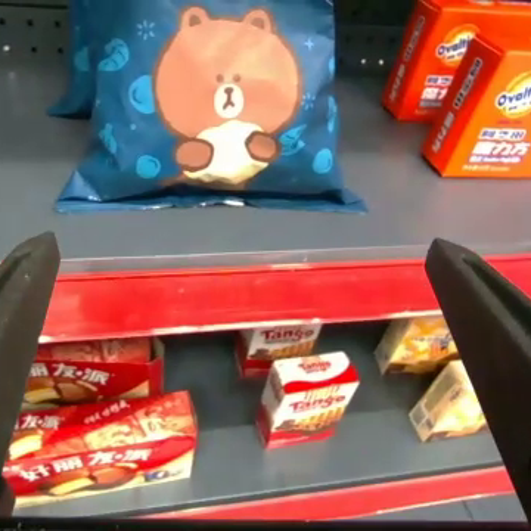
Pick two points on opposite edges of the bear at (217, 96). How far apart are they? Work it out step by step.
Real size ~ 8.3 cm
Endpoints: (157, 94), (300, 101)
Apparent size = sqrt((300 - 157)**2 + (101 - 94)**2) = 143 px
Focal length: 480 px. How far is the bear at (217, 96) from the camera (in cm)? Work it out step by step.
Depth = focal length * real size / apparent size = 480 * 8.3 / 143 = 27.9 cm
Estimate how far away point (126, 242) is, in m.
0.293
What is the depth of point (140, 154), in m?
0.284
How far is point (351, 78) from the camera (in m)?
0.527
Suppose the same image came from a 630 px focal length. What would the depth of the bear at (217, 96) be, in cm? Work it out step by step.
Depth = focal length * real size / apparent size = 630 * 8.3 / 143 = 36.6 cm
